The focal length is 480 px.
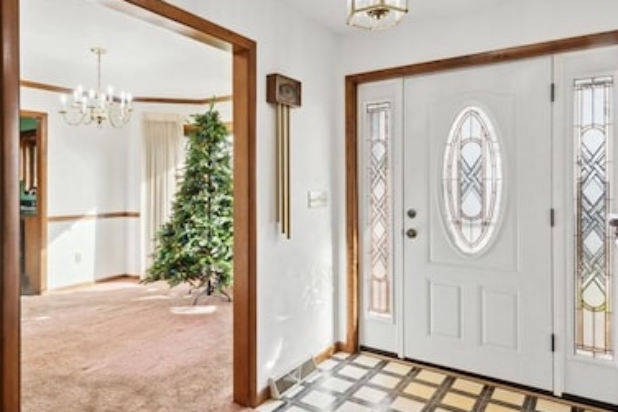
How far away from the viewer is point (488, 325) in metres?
3.19

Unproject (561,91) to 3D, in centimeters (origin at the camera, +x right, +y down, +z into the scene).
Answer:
(146, -68, 287)

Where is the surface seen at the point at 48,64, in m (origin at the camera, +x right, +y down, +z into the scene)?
(-2.56, -1.39, 4.50)

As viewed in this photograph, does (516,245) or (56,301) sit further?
(56,301)

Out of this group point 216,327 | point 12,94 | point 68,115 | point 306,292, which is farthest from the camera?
point 68,115

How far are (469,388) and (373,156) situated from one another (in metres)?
1.62

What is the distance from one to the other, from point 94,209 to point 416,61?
4399 millimetres

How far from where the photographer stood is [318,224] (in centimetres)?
340

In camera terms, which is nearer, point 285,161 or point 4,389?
point 4,389

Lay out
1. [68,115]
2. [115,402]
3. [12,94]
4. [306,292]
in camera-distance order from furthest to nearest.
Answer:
[68,115] → [306,292] → [115,402] → [12,94]

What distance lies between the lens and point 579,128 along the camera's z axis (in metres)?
2.85

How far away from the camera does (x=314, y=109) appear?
3326mm

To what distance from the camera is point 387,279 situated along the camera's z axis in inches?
140

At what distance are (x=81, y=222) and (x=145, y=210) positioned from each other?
0.78m

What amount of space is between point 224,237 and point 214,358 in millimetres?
1985

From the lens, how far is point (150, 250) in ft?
20.2

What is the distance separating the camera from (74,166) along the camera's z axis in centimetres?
559

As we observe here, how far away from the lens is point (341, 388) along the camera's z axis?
306 centimetres

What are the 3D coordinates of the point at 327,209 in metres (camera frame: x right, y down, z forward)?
(0.13, 0.02, 3.52)

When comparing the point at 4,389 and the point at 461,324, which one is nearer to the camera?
the point at 4,389

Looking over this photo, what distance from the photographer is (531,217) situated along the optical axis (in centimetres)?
301

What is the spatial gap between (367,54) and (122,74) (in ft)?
9.08

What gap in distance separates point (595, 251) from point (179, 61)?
3.65 meters
